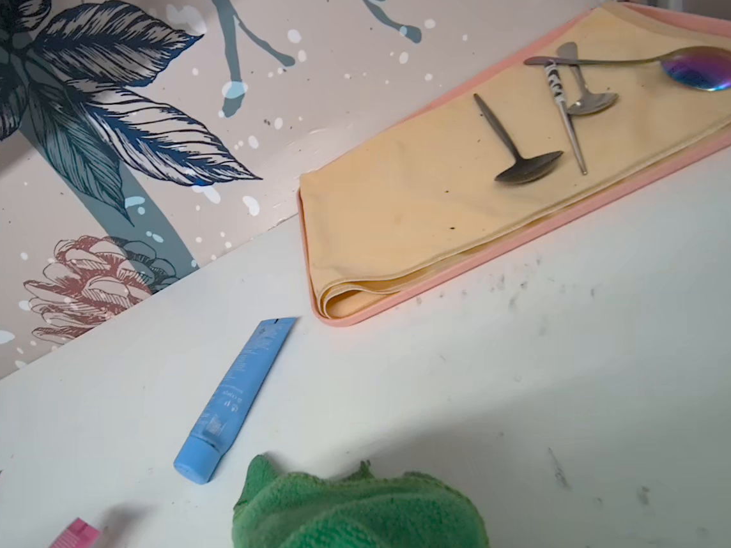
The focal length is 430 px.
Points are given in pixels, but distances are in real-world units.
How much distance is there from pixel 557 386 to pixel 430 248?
144mm

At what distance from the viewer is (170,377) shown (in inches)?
15.86

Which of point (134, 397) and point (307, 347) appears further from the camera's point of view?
point (134, 397)

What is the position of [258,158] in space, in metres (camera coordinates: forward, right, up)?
(0.539, -0.138, 0.136)

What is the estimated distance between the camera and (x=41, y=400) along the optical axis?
0.481m

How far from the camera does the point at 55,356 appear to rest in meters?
0.546

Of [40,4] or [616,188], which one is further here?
[40,4]

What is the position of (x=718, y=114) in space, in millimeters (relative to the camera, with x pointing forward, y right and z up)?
(337, 228, 96)

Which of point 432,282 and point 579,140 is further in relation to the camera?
point 579,140

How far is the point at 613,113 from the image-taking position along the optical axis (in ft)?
1.279

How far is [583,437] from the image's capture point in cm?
23.0

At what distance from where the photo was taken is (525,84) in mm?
483

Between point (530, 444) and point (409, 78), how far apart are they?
414 mm

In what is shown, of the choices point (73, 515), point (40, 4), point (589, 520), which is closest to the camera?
point (589, 520)

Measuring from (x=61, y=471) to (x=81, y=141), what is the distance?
363 millimetres

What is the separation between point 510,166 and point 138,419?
402 mm

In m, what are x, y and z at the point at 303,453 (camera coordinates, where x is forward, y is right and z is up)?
(0.283, -0.043, -0.115)

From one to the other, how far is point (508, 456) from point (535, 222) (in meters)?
0.169

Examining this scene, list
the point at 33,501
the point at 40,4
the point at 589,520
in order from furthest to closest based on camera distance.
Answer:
the point at 40,4 > the point at 33,501 > the point at 589,520

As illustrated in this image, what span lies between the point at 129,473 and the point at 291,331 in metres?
0.183

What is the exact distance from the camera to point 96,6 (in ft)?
1.420

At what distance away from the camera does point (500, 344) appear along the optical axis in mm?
286

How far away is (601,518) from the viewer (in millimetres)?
203
